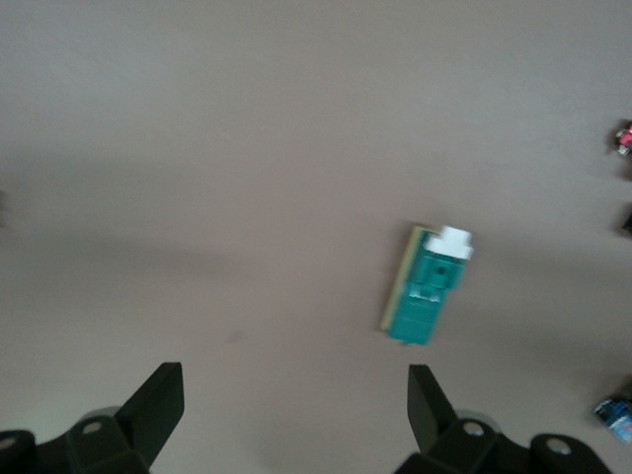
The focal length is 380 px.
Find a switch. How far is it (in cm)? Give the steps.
Position in the image: (430, 286)
Edge pixels: (397, 273), (449, 292)
Size in the image = √((449 - 397)² + (292 - 273)²) = 55 px
Real size ≈ 5.6 cm
Depth = focal length × real size / size in the image = 380 × 5.6 / 55 = 38.7 cm
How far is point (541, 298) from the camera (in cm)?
42.5
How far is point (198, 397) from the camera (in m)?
0.439
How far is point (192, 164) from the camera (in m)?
0.376
